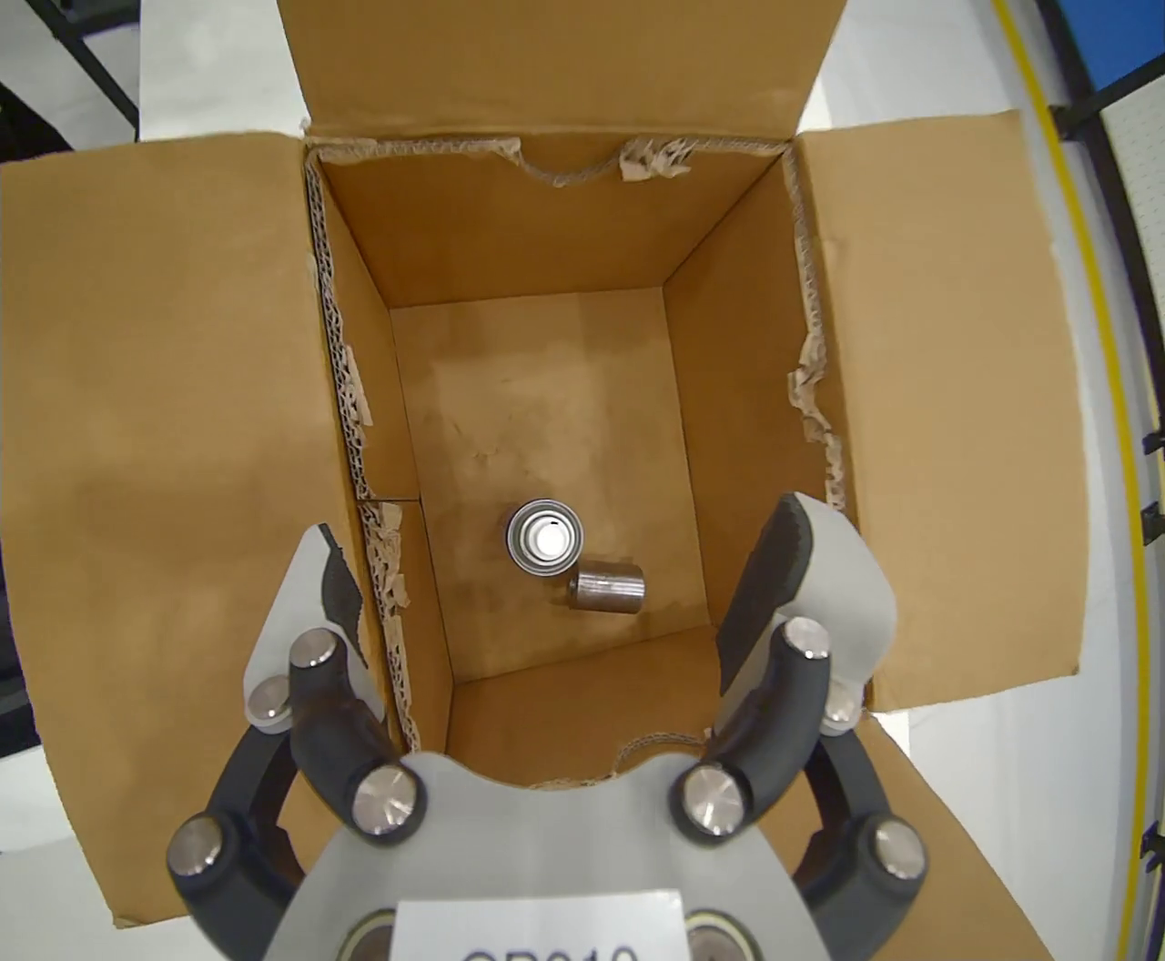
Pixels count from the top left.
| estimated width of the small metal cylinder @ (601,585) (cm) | 4 |
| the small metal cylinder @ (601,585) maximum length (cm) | 6 |
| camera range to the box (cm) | 29 |
